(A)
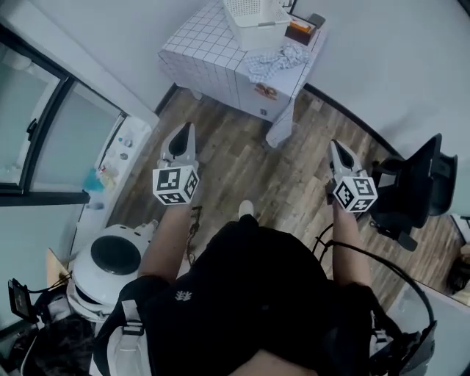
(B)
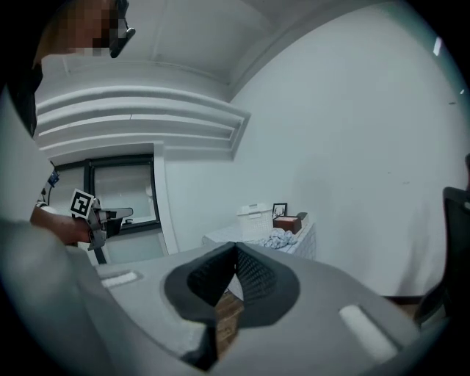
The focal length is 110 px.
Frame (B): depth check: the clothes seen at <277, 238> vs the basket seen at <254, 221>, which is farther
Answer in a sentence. The basket is the more distant one.
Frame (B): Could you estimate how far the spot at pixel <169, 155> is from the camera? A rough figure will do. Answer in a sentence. Its depth is about 118 centimeters.
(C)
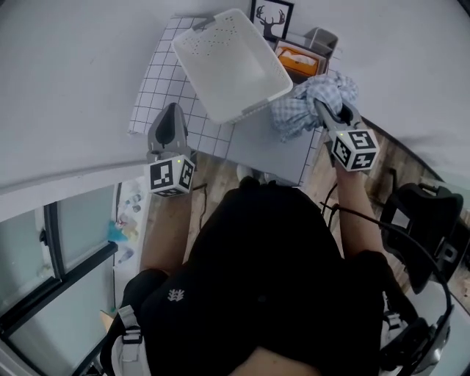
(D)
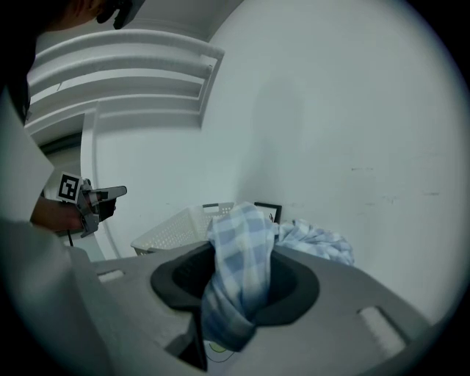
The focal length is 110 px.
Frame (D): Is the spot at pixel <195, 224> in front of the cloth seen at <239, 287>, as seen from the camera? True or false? False
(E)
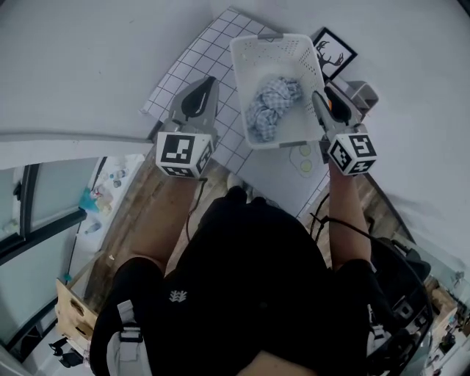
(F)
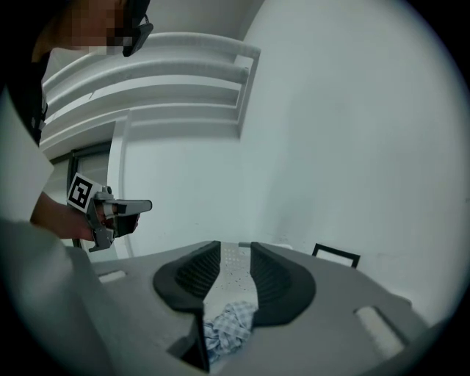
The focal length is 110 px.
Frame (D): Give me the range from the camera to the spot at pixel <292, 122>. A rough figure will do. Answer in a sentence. It's about 36 centimeters away.
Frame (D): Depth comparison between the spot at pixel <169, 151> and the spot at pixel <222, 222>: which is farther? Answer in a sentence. The spot at pixel <169, 151> is deeper.
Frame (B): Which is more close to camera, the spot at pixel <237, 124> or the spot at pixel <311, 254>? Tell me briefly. the spot at pixel <311, 254>
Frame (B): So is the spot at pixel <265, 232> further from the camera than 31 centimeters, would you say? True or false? True
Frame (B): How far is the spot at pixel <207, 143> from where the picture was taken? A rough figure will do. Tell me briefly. 149 centimeters from the camera.
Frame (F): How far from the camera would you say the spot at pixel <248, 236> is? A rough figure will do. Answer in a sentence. That's 87 centimeters.
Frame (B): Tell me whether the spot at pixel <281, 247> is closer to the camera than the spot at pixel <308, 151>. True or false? True
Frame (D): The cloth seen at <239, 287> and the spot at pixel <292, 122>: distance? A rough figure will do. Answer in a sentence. The distance is about 49 centimeters.
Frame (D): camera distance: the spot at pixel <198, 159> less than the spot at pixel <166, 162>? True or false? False
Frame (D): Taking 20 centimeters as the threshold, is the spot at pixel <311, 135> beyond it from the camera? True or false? True
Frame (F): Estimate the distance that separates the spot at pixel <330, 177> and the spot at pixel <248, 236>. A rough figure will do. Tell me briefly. Close to 76 centimeters.
